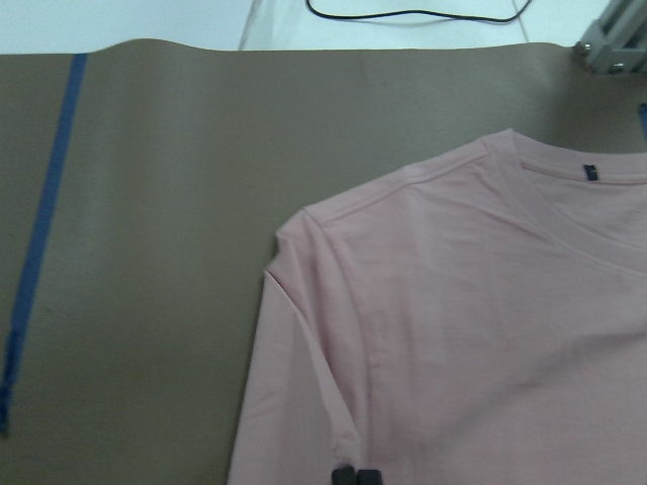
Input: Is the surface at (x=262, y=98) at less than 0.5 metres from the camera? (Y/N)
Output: Y.
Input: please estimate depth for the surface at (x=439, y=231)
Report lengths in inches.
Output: Approximately 11.3 inches.
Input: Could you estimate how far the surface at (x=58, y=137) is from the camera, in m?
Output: Approximately 0.301 metres.
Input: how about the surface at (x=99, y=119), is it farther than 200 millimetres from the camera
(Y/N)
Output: Y.
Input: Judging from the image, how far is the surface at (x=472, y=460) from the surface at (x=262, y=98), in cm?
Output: Approximately 25.6 centimetres.
